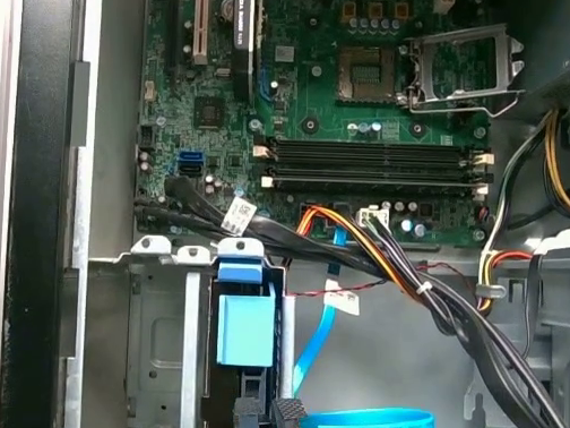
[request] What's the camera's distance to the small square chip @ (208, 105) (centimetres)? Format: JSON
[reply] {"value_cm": 31.7}
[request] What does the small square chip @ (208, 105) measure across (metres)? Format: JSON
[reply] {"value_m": 0.022}
